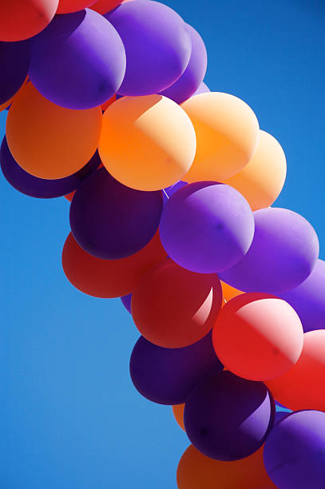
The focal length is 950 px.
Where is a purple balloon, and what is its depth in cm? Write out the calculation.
Pixel: (77, 60)
Endpoints: (57, 103), (100, 14)
Apparent span = √((100 − 57)² + (103 − 14)²) = 99 px
Actual span ≈ 25.4 cm
Distance from the camera = focal length × actual span ÷ apparent span = 950 × 25.4 ÷ 99 = 243.7 cm
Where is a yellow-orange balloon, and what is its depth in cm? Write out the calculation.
Pixel: (221, 472)
Endpoints: (177, 470), (267, 474)
Apparent span = √((267 − 177)² + (474 − 470)²) = 90 px
Actual span ≈ 25.6 cm
Distance from the camera = focal length × actual span ÷ apparent span = 950 × 25.6 ÷ 90 = 270.2 cm
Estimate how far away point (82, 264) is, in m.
2.84
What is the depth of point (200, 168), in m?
2.72
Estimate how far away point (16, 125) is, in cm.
257.8
